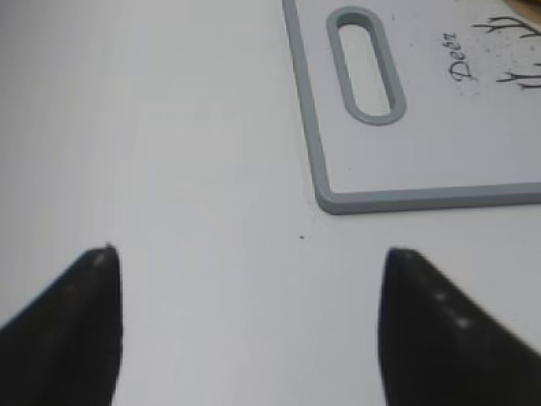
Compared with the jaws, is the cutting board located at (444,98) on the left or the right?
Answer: right
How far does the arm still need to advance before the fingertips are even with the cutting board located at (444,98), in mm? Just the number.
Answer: 316
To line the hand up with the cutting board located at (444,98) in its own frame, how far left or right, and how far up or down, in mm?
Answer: right by 132, down by 68
